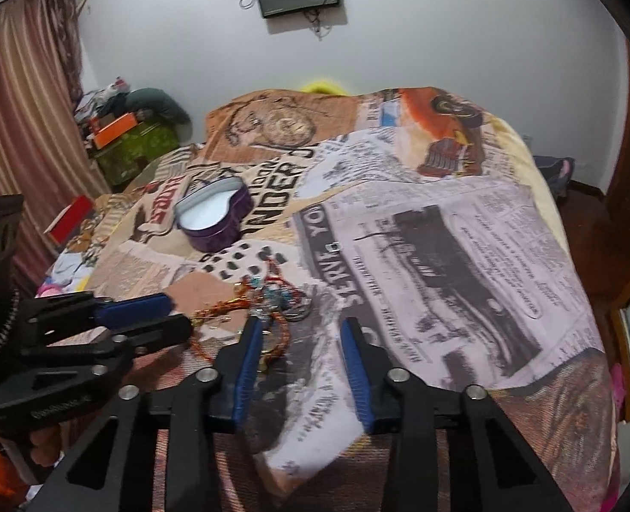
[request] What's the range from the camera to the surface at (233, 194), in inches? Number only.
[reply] 12.6
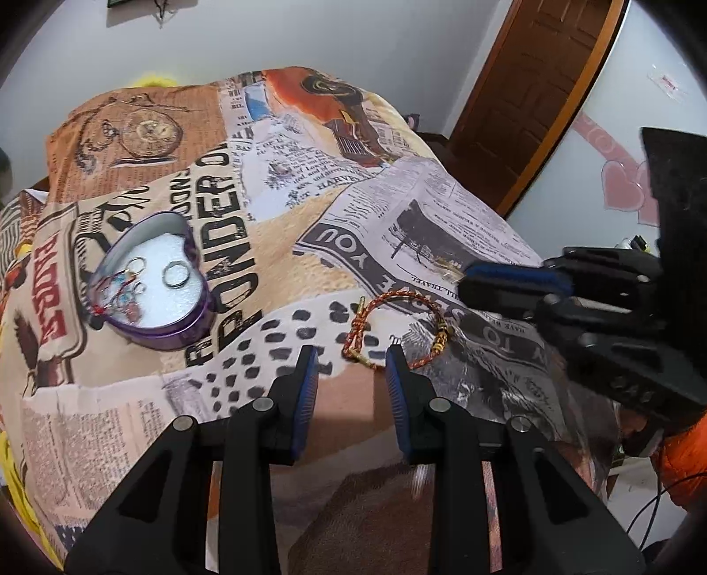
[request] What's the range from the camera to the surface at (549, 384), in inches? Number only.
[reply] 5.3
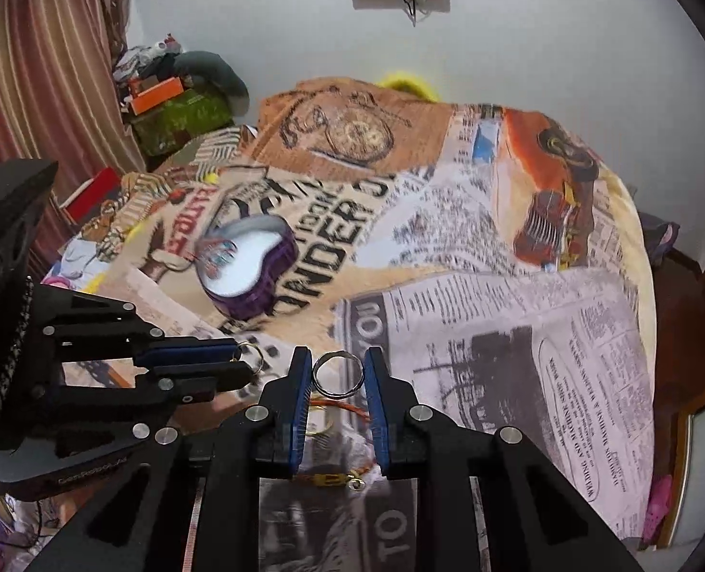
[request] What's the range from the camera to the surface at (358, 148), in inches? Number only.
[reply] 19.9
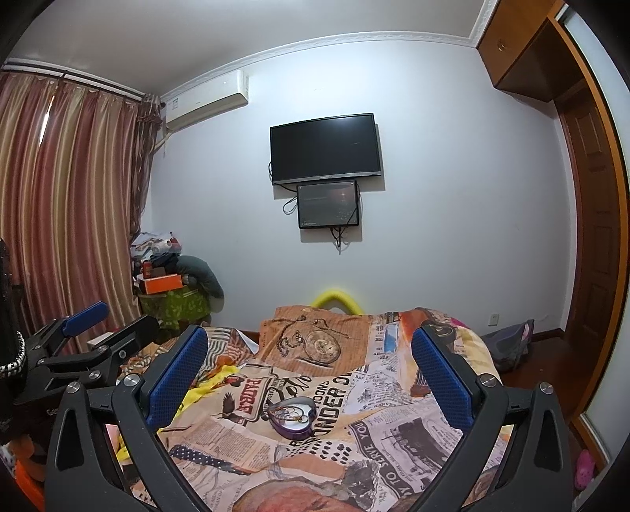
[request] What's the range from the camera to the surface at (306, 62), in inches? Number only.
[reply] 57.6
